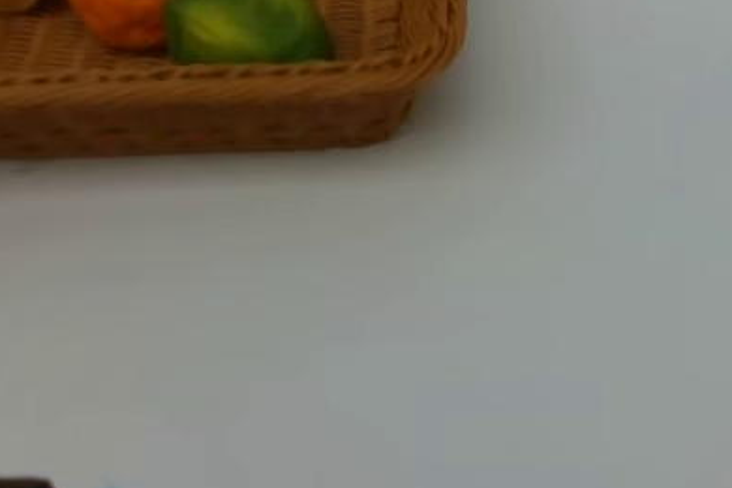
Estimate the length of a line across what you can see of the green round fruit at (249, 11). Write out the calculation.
True span ≈ 6.8 cm
Edge pixels: (166, 11), (316, 11)
Span in the image = 316 - 166 = 150 px
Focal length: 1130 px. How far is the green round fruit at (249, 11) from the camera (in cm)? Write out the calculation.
Depth = focal length * true span / span in the image = 1130 * 6.8 / 150 = 51.2 cm
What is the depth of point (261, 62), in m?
0.504
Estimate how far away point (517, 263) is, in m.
0.493
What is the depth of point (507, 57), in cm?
59.0
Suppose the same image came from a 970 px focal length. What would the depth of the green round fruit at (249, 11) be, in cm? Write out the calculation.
Depth = focal length * true span / span in the image = 970 * 6.8 / 150 = 44.0 cm
